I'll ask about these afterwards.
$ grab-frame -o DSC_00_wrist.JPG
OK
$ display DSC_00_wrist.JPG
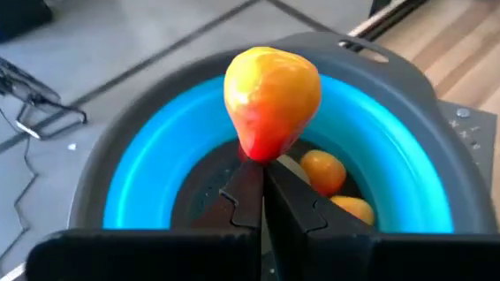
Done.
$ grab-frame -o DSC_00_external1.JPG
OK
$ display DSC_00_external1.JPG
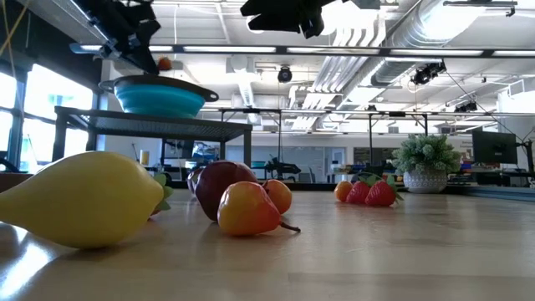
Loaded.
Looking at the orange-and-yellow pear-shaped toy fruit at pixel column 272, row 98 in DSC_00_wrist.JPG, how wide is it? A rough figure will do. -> Around 3 centimeters, I'd say.
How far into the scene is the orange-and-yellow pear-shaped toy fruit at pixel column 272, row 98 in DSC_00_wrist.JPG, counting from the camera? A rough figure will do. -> 9 centimeters from the camera.
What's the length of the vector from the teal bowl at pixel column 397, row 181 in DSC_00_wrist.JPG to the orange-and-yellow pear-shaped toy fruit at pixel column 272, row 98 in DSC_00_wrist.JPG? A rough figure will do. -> Roughly 13 centimeters.
